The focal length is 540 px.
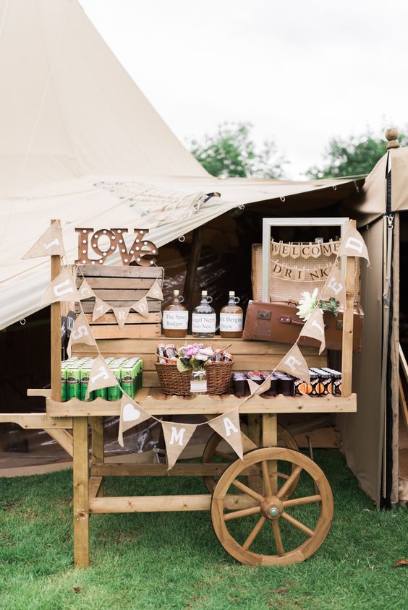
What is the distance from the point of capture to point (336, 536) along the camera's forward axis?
3.02 meters

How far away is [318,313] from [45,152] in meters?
3.71

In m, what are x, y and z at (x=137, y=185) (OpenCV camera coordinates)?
(-0.57, -1.03, 4.67)

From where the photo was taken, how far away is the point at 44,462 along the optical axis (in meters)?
4.19

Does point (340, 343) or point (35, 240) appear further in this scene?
point (35, 240)

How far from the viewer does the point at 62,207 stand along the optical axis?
4.30 metres

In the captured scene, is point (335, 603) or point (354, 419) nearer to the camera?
point (335, 603)

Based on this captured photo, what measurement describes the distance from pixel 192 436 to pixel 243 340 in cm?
196

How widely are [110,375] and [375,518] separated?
1896 millimetres

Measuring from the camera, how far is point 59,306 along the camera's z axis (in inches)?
96.8

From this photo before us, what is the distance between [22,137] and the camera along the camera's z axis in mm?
5211

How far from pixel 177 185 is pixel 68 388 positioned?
2.72 meters

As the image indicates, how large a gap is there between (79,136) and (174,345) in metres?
3.38

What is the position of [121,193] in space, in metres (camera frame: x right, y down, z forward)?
(-0.67, -0.91, 4.44)

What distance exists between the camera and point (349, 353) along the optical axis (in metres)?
2.59

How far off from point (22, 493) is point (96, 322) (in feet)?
5.25

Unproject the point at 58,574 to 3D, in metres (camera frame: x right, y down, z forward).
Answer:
(-0.69, 1.28, 2.58)

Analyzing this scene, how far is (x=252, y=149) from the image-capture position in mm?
25266

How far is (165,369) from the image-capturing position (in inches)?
103

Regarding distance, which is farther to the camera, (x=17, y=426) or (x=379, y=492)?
(x=17, y=426)

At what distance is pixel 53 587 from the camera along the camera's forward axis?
8.05ft

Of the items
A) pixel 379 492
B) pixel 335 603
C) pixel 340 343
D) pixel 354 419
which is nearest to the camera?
pixel 335 603

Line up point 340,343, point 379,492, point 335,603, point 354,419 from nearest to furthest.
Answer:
point 335,603 → point 340,343 → point 379,492 → point 354,419
